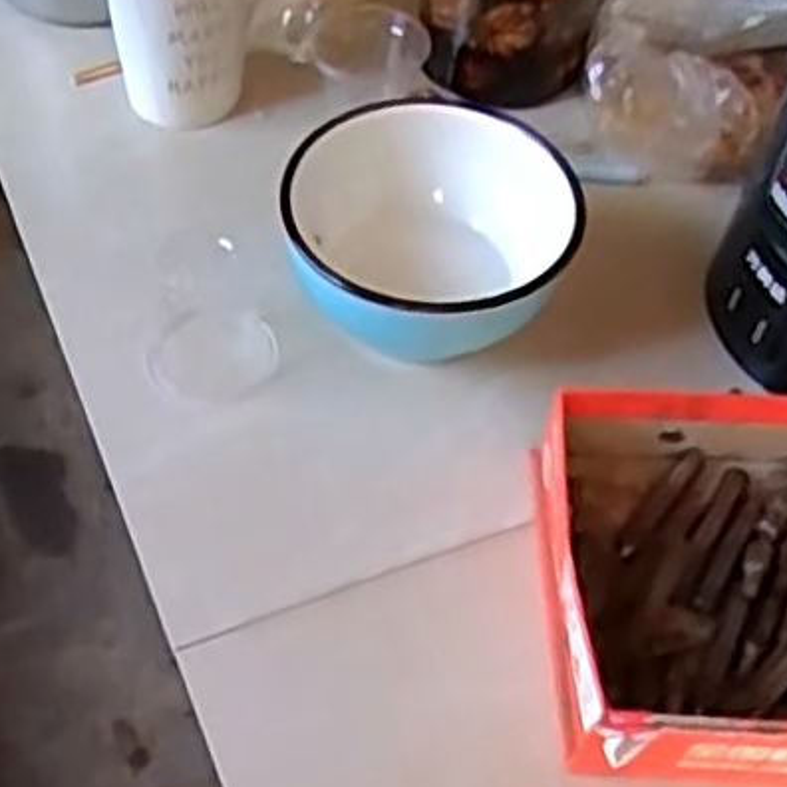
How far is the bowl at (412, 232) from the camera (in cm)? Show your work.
Endpoints: (280, 222), (585, 222)
Actual size ≈ 15.0 cm
Size in pixels = 585 - 280 = 305 px
Focal length ≈ 1210 px
Depth = focal length * actual size / size in pixels = 1210 * 15.0 / 305 = 59.5 cm
